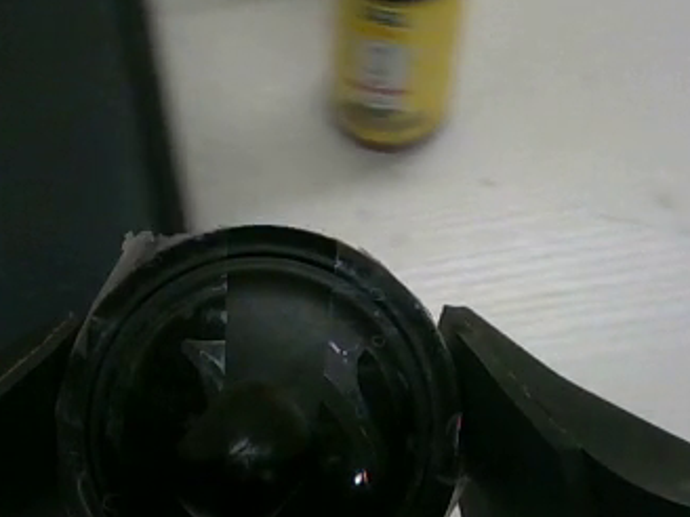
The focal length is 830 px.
How far apart are the spot at pixel 85,74 and the spot at pixel 383,320 in real space, point to point?
[1] 232 mm [2] 469 mm
1
How far apart are the spot at pixel 655,320 and the spot at pixel 634,383 in real space, point to point?
[1] 23 mm [2] 3 mm [3] 11 mm [4] 6 mm
1
How far apart are the spot at pixel 247,345 and the spot at pixel 663,213 in real space, point to point?
[1] 311 mm [2] 109 mm [3] 154 mm [4] 219 mm
4
For this image, is the camera closer to the spot at pixel 247,345 or not, when compared with the spot at pixel 663,213?
[1] No [2] Yes
2
